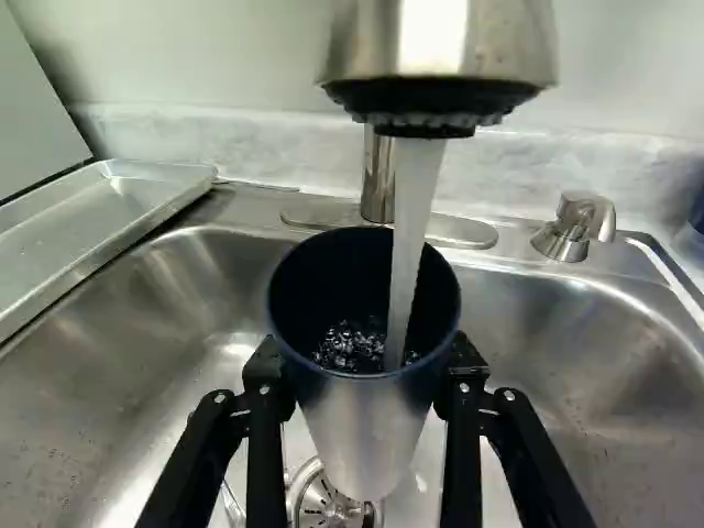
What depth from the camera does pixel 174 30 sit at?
0.326m

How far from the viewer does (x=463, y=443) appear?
0.325 ft

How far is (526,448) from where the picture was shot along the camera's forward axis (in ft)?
0.316

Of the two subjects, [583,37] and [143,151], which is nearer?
[583,37]

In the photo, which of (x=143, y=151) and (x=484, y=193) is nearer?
(x=484, y=193)

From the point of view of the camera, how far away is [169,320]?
0.338 m

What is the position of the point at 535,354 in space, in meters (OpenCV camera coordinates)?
(0.200, 0.091, 0.304)

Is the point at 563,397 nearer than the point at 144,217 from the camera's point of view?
No

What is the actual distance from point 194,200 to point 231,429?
34.3 cm

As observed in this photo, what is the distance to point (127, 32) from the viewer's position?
337 mm

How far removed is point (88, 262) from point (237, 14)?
32.2 centimetres

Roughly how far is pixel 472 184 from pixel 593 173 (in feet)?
0.434

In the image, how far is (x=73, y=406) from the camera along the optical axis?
0.246m

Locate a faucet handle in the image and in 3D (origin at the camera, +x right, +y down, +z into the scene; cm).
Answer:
[574,224], at (20.3, -4.9, 24.9)

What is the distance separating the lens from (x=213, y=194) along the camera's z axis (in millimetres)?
378

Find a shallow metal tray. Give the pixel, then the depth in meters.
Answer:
(106, 224), 0.325 meters

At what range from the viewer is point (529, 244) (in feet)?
0.960

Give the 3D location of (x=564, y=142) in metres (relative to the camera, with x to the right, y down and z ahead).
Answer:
(0.228, -0.151, 0.292)

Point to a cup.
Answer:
(363, 424)

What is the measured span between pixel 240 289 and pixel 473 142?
1.169 feet
